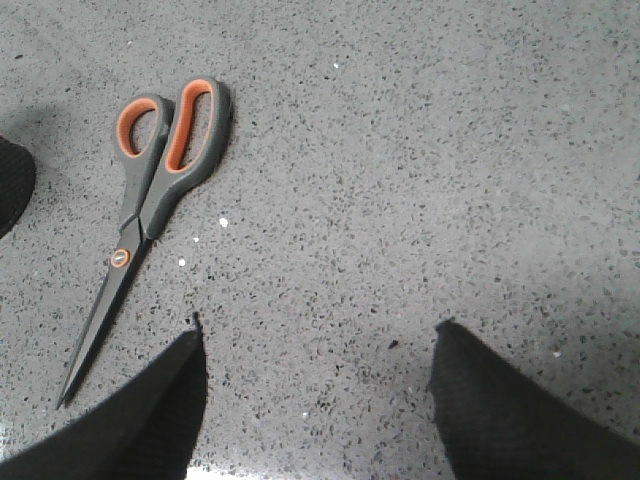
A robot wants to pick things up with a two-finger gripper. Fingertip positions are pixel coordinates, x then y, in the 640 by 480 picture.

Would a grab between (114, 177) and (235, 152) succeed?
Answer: Yes

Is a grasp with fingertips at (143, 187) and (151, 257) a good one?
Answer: No

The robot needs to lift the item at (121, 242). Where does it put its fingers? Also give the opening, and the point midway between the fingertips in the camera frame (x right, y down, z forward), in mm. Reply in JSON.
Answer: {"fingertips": [[110, 229], [188, 220]], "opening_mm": 52, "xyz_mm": [-100, -3, 282]}

